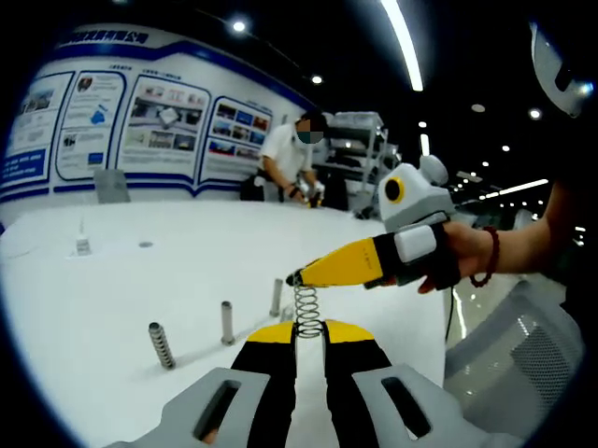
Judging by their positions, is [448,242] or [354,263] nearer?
[354,263]

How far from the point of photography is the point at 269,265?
1.418 ft

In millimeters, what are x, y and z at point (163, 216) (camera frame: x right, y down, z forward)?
(-530, -48, 616)

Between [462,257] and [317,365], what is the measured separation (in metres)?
0.20

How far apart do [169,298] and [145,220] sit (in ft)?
1.51

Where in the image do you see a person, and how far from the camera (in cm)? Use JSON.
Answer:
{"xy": [289, 159], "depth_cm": 154.1}

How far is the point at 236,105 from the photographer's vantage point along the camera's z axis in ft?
6.79

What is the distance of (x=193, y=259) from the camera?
0.38m

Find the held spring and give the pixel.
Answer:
(308,303)

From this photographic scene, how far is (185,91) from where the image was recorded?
1471 mm

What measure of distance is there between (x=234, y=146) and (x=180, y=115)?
2.769 feet

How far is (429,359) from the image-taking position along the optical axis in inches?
7.52

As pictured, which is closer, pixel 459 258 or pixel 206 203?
pixel 459 258

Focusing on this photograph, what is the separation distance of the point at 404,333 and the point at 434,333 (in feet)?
0.22

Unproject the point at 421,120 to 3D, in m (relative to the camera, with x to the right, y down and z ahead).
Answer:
(2.411, -2.201, 3.067)

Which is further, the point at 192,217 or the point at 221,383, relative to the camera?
the point at 192,217

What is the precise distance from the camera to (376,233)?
106.3 centimetres

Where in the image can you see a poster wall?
[140,118]

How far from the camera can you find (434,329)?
0.26 metres

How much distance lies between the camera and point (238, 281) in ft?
1.11
